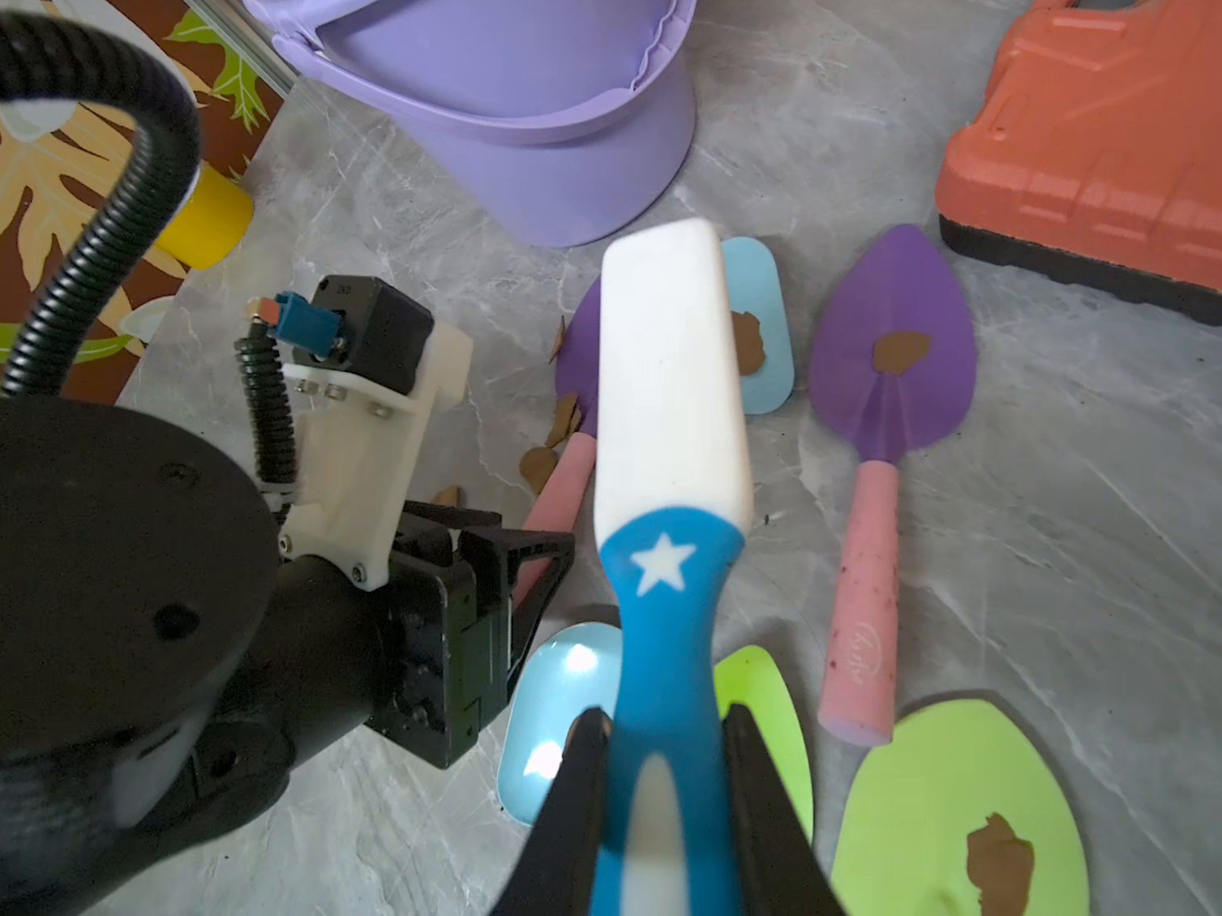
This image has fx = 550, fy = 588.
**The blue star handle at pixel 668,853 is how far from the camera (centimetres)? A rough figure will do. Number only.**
7

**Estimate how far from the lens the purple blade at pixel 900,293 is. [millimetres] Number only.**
261

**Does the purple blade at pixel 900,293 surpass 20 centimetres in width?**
no

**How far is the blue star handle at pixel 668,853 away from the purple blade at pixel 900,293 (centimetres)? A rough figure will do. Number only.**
25

